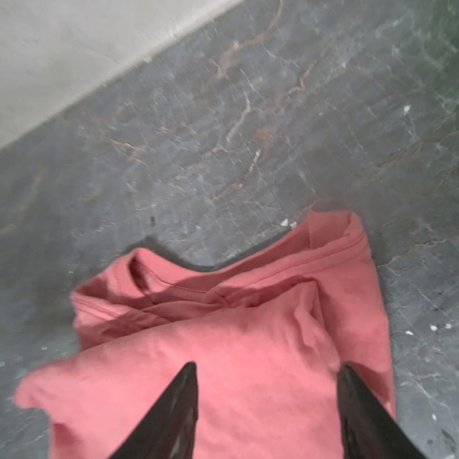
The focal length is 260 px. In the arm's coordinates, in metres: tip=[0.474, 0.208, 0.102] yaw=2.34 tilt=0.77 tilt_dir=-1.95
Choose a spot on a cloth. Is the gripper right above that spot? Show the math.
Cloth: pixel (270, 319)
Where the gripper would land: (301, 345)
Gap right in the picture: about -0.018 m
Gap up in the picture: about 0.012 m
Picture right, in the arm's axes = (cos(yaw), sin(yaw)) = (cos(2.34), sin(2.34)) = (-0.696, 0.718)
Picture up, in the arm's axes = (-sin(yaw), cos(yaw)) = (-0.718, -0.696)
Move = gap right * picture right + gap up * picture up = -0.018 * (-0.696, 0.718) + 0.012 * (-0.718, -0.696) = (0.004, -0.021) m
Target = tip + move = (0.474, 0.208) + (0.004, -0.021) = (0.478, 0.187) m
Length of the move = sqrt(0.004^2 + (-0.021)^2) = 0.021 m
Lined up (within 0.02 m)? 0.021 >= 0.02, so no
